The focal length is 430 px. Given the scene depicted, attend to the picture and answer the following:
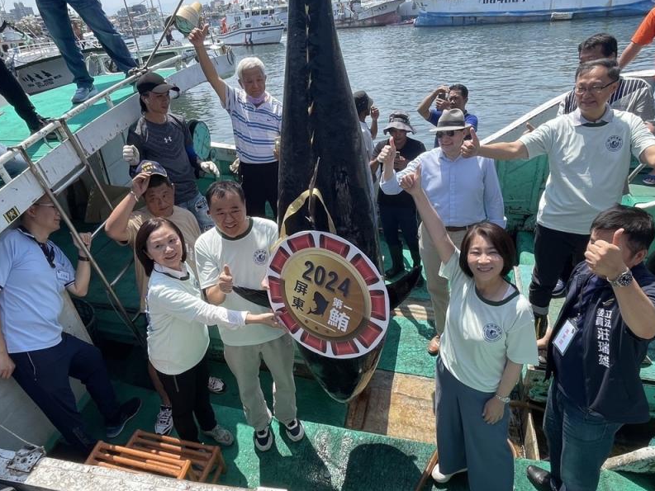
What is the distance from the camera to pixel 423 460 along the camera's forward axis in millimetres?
2977

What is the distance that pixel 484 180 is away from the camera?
3.33 meters

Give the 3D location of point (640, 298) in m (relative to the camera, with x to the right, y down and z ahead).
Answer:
(1.26, 0.21, 1.76)

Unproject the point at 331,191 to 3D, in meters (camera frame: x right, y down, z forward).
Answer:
(0.02, -0.29, 2.30)

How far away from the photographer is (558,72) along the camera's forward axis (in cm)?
2378

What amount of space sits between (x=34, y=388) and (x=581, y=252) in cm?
398

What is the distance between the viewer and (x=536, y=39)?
33.6 metres

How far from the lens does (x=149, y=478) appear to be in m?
2.06

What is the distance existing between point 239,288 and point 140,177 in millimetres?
1225

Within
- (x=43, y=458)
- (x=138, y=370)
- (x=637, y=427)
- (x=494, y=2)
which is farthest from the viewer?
(x=494, y=2)

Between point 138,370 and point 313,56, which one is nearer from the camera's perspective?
point 313,56

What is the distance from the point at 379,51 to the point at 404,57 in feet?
15.7

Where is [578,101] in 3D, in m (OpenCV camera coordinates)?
(1.65, -0.95, 2.91)

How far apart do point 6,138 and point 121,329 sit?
85.3 inches

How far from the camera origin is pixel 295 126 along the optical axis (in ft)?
7.63

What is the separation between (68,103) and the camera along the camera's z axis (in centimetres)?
508

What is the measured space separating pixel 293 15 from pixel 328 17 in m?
0.18

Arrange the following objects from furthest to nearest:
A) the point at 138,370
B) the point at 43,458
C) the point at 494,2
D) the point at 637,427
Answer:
the point at 494,2 > the point at 138,370 > the point at 637,427 > the point at 43,458

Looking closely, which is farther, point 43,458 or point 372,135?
point 372,135

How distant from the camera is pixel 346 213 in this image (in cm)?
233

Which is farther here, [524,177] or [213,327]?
[524,177]

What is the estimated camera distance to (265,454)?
122 inches

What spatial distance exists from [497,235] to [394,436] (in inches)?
78.7
